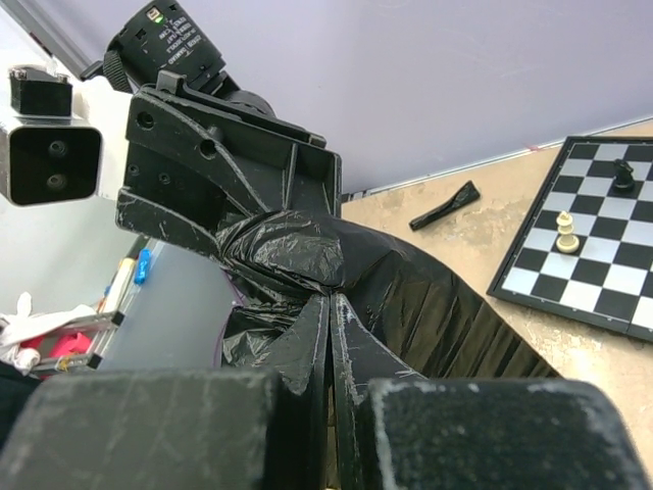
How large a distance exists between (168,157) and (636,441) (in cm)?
47.3

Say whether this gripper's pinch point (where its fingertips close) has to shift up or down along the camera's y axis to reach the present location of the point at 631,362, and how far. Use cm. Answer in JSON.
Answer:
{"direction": "down", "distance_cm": 10.1}

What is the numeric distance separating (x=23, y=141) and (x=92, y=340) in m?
0.933

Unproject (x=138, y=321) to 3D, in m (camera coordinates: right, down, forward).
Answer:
(-0.448, 0.159, 0.910)

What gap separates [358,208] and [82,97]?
0.629m

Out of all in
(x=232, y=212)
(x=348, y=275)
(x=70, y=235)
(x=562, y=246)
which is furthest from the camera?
(x=70, y=235)

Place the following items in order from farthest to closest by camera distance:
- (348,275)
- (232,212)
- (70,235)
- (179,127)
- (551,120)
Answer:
(70,235) > (551,120) > (232,212) > (179,127) > (348,275)

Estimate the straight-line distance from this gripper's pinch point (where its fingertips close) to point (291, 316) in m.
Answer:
0.020

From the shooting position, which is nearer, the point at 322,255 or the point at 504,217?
the point at 322,255

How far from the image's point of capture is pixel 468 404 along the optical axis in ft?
0.104

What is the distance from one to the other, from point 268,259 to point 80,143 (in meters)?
0.123

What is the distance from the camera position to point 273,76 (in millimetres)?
712

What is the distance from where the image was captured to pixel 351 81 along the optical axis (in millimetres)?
696

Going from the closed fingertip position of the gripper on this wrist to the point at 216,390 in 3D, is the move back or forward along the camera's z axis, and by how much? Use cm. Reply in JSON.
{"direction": "back", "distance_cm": 11.7}

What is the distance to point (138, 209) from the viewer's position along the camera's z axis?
19.8cm

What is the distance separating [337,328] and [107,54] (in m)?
0.240

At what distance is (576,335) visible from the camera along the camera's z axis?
0.465m

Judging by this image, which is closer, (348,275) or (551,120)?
(348,275)

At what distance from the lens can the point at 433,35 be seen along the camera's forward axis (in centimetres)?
61.7

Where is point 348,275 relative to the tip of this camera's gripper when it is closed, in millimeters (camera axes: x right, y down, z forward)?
(7, -9, 1)

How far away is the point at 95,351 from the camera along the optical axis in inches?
35.86

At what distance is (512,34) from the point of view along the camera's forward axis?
59.9cm

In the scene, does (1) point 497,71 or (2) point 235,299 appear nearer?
(1) point 497,71

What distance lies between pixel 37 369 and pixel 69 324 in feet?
0.388

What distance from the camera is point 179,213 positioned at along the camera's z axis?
0.198 meters

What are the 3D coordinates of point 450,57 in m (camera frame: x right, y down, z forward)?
(0.186, -0.311, 0.640)

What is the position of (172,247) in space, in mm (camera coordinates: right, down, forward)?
(-427, -10, 1057)
